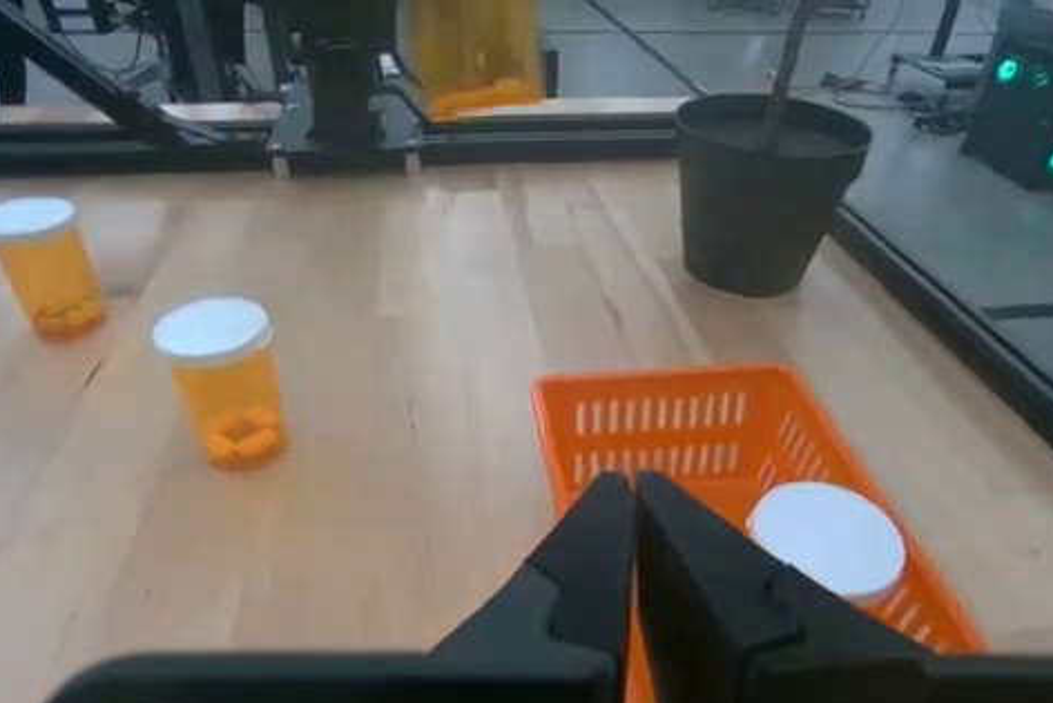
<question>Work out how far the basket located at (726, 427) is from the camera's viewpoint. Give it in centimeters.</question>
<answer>31.8 cm</answer>
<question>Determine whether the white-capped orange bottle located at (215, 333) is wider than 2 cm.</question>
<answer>Yes</answer>
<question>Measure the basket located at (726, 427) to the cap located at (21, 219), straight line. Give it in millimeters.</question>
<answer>368 mm</answer>
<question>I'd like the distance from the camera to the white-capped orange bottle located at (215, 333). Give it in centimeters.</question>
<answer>30.0 cm</answer>
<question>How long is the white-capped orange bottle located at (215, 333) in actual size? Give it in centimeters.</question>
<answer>7.6 cm</answer>
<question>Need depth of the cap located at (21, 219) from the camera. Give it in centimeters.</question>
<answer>36.7 cm</answer>
